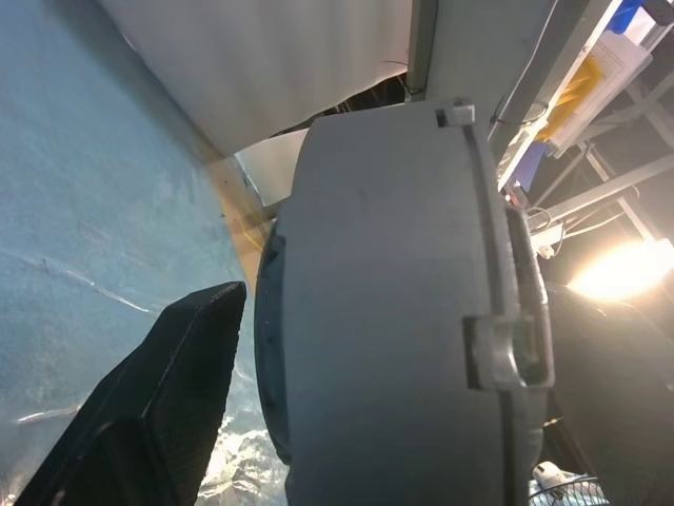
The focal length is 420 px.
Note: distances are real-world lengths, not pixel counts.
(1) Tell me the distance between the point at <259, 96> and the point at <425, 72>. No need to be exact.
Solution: 298 mm
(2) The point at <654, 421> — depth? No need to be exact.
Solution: 63 mm
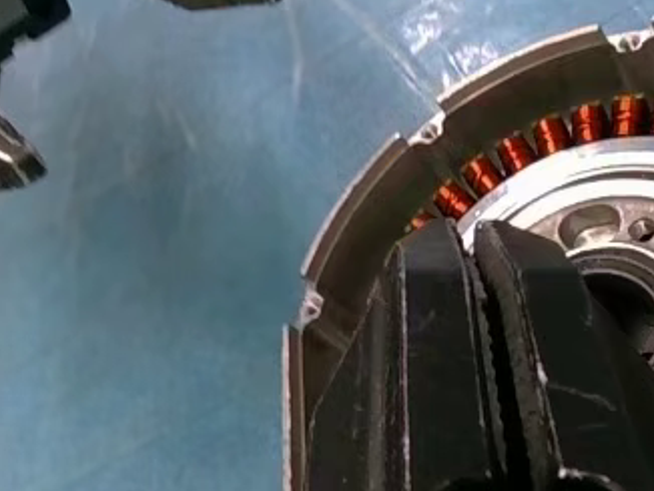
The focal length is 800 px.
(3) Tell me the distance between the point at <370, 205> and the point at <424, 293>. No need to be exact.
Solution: 48 mm
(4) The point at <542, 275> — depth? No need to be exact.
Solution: 81 mm
